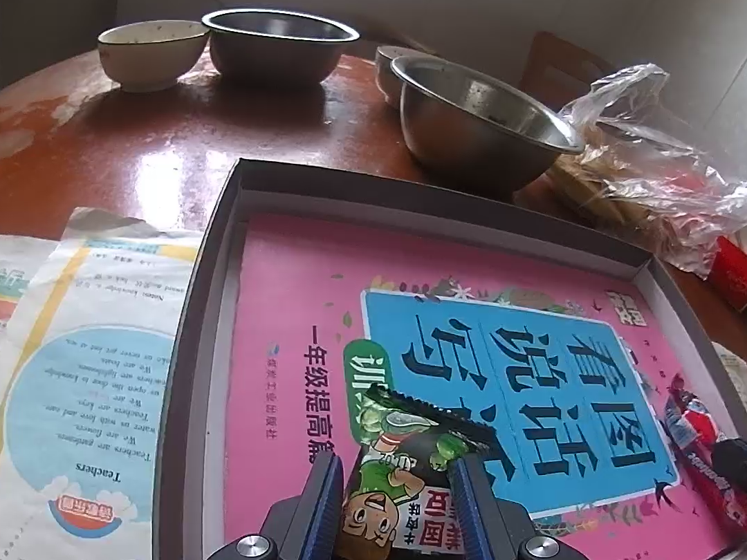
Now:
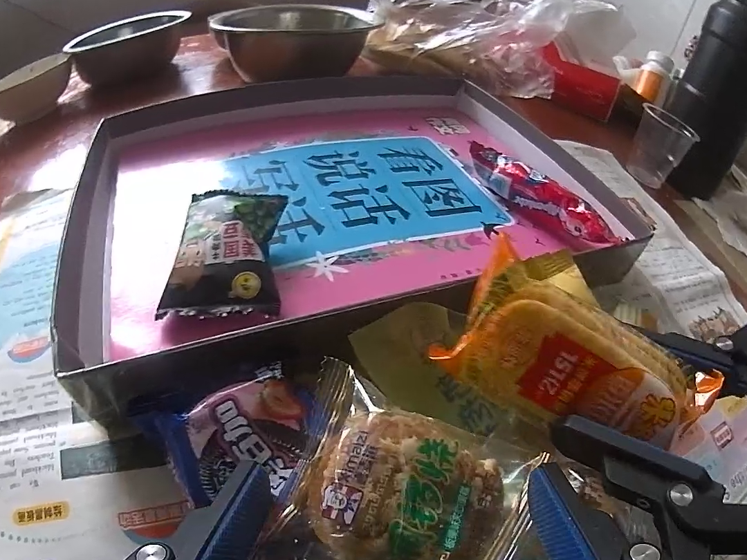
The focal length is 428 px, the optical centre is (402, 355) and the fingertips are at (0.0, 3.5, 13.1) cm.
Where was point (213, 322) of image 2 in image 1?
out of view
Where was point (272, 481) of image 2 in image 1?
out of view
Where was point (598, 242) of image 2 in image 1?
out of view
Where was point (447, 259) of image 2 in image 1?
[624, 537]
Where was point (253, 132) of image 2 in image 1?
[425, 252]
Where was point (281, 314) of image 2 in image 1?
out of view
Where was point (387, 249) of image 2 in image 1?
[575, 518]
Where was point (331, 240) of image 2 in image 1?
[522, 493]
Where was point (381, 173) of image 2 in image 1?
[572, 382]
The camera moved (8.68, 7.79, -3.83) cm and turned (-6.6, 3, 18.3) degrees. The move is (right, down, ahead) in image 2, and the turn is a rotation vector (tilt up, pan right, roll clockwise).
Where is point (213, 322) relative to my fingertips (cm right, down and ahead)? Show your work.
In image 1: out of view, so can't triangulate
Depth ≈ 16.0 cm
Right of the camera ≈ -7.6 cm
Down from the camera ≈ -1.3 cm
Offset = (right, down, depth) - fingertips = (-7.6, -1.3, 16.0) - (0.0, 3.5, 13.1) = (-7.6, -4.8, 2.9) cm
Between the fingers? no
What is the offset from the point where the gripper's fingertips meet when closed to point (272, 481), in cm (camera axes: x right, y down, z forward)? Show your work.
In image 1: out of view, so can't triangulate
Depth ≈ 12.2 cm
Right of the camera ≈ -4.0 cm
Down from the camera ≈ 3.8 cm
Offset = (right, down, depth) - fingertips = (-4.0, 3.8, 12.2) - (0.0, 3.5, 13.1) = (-4.0, 0.3, -0.9) cm
Between the fingers? maybe
